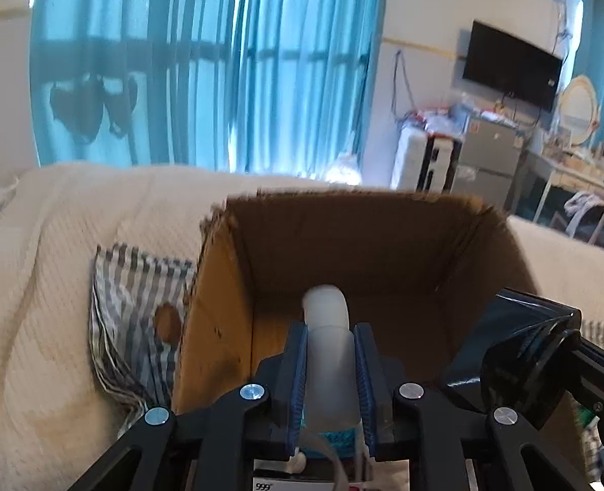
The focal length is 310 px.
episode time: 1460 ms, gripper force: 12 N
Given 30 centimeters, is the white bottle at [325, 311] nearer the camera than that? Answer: yes
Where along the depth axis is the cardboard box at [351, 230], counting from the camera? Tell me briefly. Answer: Roughly 24.1 centimeters.
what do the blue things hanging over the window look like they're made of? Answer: They look like thin fabric.
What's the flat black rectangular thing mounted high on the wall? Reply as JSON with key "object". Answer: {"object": "television"}
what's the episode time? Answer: 1460 ms
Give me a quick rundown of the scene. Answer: A gripper is holding a pale, rounded object over an open box that sits on a cream-colored bedspread. Behind it is a room with bright blue curtains, a wall-mounted screen, a small grey fridge and a table with a round mirror.
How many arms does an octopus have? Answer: Eight
